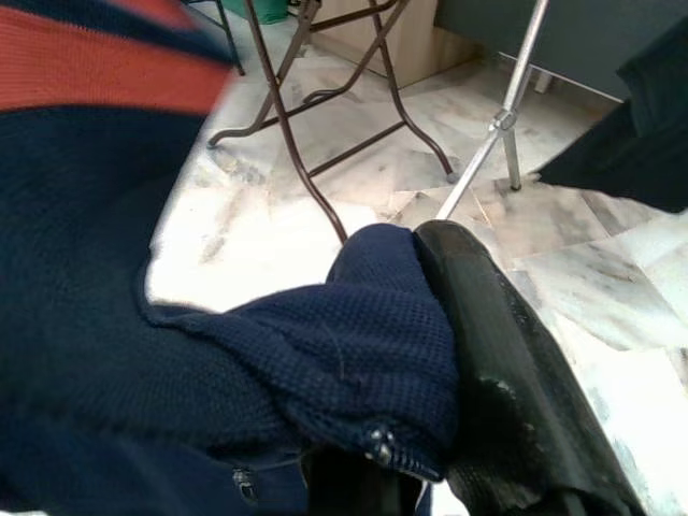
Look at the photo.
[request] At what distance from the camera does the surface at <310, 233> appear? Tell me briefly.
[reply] About 100.2cm.
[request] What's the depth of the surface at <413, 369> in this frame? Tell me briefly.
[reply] It's 5.5cm away.
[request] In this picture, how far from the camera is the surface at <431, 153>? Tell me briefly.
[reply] It's about 127.3cm away.
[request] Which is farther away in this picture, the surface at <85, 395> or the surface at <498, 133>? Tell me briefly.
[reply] The more distant is the surface at <498, 133>.
